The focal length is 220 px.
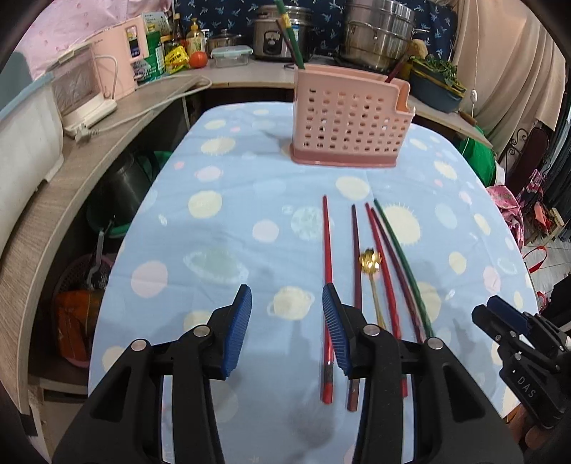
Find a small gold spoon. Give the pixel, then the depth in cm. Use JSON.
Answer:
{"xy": [372, 270], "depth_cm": 22.0}

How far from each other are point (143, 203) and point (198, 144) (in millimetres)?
155

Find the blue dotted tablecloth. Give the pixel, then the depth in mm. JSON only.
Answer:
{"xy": [228, 221], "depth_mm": 255}

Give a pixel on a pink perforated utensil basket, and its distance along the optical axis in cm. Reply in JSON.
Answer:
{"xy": [349, 117], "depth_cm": 26.3}

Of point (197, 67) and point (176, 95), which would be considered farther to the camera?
point (197, 67)

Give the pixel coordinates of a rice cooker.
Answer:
(274, 33)

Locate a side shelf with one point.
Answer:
(53,185)

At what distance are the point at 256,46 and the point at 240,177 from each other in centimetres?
72.1

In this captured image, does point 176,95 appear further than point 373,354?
Yes

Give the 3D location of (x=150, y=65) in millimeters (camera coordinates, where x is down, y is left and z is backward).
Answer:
(-553, 451, -465)

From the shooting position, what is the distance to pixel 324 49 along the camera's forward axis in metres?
0.834

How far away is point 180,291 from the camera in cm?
19.9

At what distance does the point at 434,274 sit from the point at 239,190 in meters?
0.274

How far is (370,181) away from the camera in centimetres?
31.0

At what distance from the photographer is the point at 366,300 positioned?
0.670ft

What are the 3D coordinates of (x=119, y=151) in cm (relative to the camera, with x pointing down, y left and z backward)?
(-12.7, 26.6, -25.7)

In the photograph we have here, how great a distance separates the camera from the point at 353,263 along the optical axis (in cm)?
22.8

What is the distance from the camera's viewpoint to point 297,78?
226mm

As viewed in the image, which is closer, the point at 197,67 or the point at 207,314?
the point at 207,314

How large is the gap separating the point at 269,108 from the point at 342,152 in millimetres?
256

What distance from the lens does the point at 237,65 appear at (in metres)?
0.610

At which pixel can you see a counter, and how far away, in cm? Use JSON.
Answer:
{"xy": [242, 72], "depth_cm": 55.6}

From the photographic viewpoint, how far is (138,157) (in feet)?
1.556
